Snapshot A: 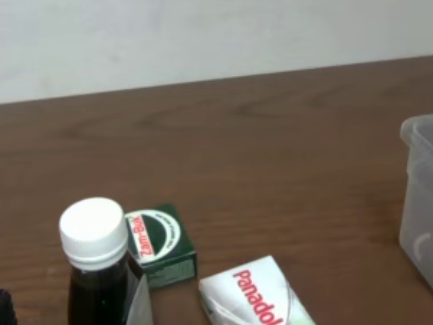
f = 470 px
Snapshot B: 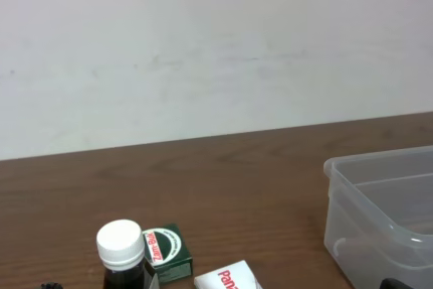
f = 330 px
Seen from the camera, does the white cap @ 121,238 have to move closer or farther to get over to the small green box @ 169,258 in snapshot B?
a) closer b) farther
b

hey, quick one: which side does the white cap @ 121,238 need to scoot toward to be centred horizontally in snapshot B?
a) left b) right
b

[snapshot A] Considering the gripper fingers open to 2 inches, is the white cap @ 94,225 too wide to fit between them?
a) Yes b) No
b

